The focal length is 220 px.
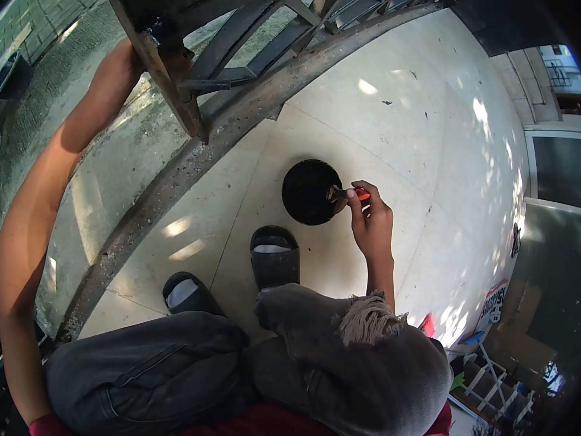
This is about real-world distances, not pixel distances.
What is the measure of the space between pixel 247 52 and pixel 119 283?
2.304 feet

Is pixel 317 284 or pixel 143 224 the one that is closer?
pixel 143 224

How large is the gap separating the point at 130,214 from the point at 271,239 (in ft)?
1.217

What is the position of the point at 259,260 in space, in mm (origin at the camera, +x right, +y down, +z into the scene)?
(-68, 94, 479)

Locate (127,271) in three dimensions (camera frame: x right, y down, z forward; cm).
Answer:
(-39.0, 12.9, 42.3)

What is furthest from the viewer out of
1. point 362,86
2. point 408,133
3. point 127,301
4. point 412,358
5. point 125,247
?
point 408,133

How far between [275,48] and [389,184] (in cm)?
47.8

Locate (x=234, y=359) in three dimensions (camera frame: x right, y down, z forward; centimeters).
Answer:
(-10.2, 27.3, 36.0)

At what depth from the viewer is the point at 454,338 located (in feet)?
3.225

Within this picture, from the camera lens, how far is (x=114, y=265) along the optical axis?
0.462 m

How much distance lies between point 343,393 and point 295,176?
1.356 ft

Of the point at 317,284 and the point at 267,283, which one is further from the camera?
the point at 317,284

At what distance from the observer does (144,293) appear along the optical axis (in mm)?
441

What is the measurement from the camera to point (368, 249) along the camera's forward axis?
35.6 centimetres

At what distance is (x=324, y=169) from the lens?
0.494 meters

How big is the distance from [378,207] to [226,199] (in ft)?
1.052

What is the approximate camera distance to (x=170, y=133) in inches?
17.75

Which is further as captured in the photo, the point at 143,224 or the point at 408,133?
the point at 408,133

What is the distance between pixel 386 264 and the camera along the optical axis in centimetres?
35.5

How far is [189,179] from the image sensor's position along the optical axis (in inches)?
20.24

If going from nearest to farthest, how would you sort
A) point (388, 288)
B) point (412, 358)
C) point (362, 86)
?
point (412, 358), point (388, 288), point (362, 86)

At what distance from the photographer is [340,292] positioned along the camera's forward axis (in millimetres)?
604

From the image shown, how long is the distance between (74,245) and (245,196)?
51.1 cm
